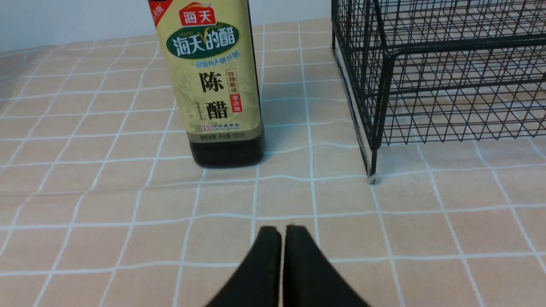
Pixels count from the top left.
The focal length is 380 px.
[request] What is the depth value of pixel (36, 125) (cm)?
[reply] About 42.2 cm from the camera.
[request] Does pixel (506, 293) fall at a range of less than 16 cm from the camera? Return a boolean.
[reply] False
[request] Depth reading at pixel (465, 76) (cm)?
[reply] Depth: 42.6 cm.
[request] For pixel (510, 76) and pixel (366, 293), whose distance to the camera is larger?
[reply] My answer is pixel (510, 76).
[request] Distance of pixel (127, 106) from the lens (cm)?
[reply] Pixel (127, 106) sits about 43.7 cm away.
[request] Is distance camera to pixel (156, 116) smaller than 90 cm? Return a boolean.
[reply] True
